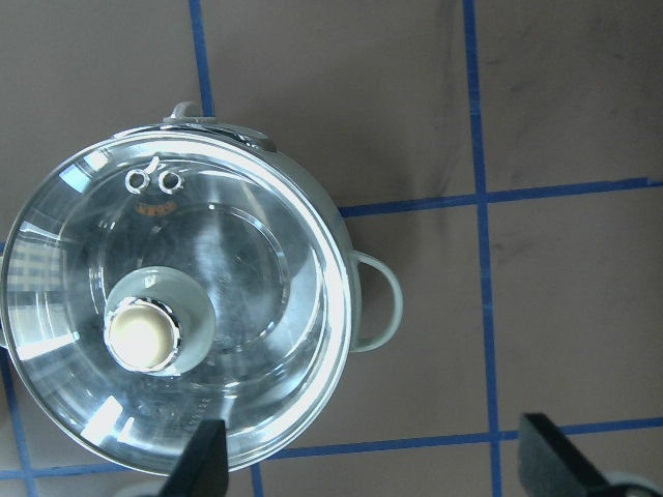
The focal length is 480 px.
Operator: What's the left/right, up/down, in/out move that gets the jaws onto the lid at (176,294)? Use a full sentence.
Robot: My fingers reach the lid at (176,294) once I move 106 millimeters left, 19 millimeters up and 129 millimeters forward.
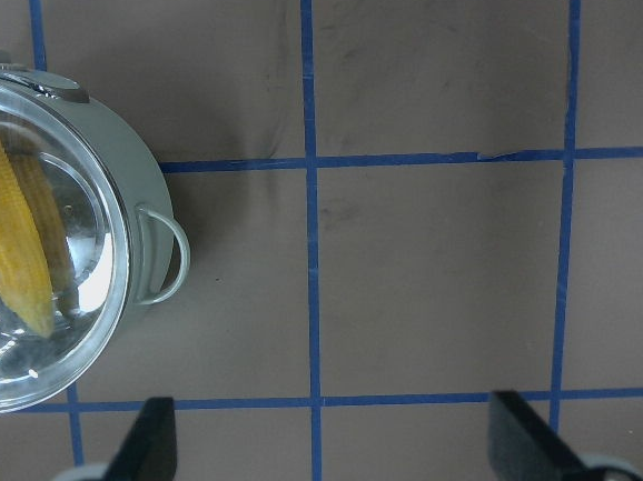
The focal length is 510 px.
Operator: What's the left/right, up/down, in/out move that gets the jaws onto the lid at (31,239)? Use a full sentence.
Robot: My fingers reach the lid at (31,239) once I move 219 millimeters left, 15 millimeters up and 255 millimeters forward.
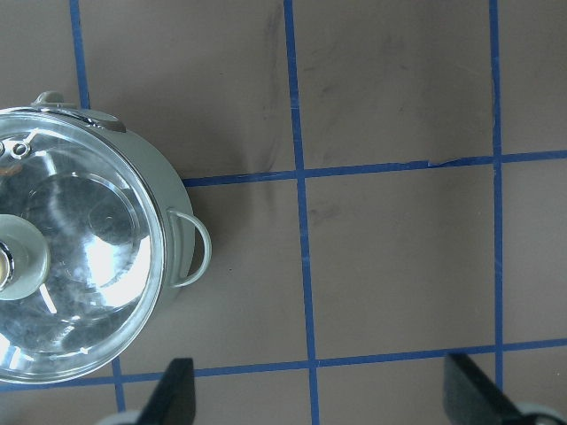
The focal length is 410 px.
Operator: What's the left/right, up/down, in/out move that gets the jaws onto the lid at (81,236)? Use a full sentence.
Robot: My fingers reach the lid at (81,236) once I move 222 millimeters left, 9 millimeters up and 264 millimeters forward.
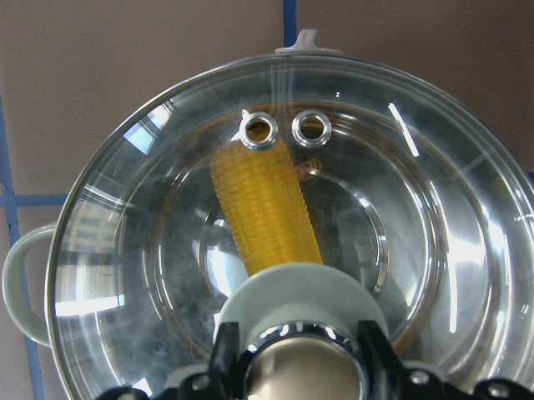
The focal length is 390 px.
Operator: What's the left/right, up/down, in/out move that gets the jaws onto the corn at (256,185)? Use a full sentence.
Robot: My fingers reach the corn at (256,185) once I move 19 millimeters left, 62 millimeters up and 60 millimeters forward.
